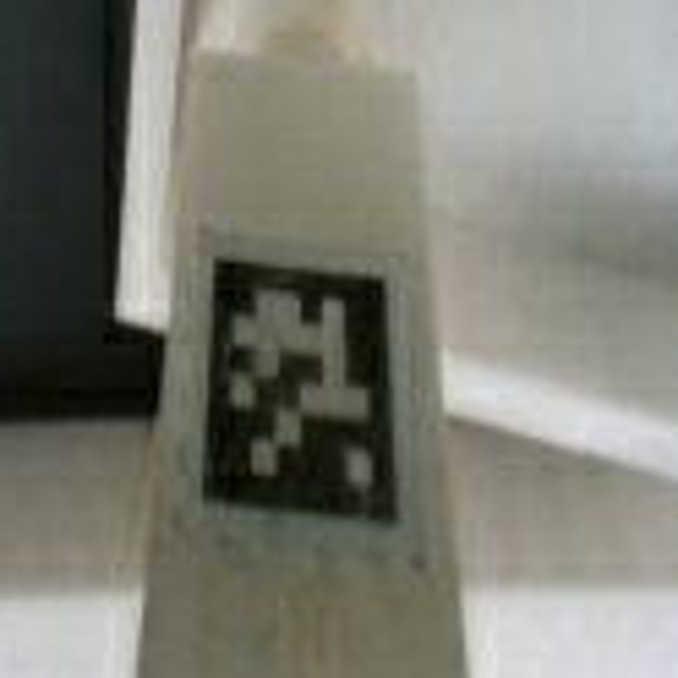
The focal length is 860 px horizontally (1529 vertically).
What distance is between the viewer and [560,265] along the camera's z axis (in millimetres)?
175

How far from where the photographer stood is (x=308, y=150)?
11.0cm

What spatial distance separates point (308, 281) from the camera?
0.330ft

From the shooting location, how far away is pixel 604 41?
162 mm

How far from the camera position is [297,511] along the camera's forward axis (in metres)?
0.087

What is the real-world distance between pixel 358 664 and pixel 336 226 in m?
0.034

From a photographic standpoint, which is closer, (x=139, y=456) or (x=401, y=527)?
(x=401, y=527)

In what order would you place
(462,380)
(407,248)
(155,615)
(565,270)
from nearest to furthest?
1. (155,615)
2. (407,248)
3. (462,380)
4. (565,270)

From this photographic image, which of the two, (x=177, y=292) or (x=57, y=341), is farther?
(x=57, y=341)

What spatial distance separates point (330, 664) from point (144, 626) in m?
0.017

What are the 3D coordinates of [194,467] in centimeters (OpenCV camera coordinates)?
(-1.5, 0.7, 8.8)

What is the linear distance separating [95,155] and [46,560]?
47 millimetres

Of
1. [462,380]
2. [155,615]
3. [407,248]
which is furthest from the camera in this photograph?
[462,380]

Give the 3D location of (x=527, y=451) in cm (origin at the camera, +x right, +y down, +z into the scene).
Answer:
(3.9, 1.3, 18.7)

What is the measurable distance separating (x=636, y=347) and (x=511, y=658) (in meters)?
0.041

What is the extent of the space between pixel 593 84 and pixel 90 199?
0.097 metres

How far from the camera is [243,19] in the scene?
4.93 inches

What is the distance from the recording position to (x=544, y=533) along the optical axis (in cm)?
17.7

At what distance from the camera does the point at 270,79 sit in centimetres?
11.4

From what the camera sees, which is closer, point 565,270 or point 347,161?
point 347,161

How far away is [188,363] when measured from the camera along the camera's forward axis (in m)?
0.093

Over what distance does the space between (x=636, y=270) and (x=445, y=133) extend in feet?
0.143

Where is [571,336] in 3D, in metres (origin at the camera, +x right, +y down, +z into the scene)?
(0.042, 0.000, 0.164)
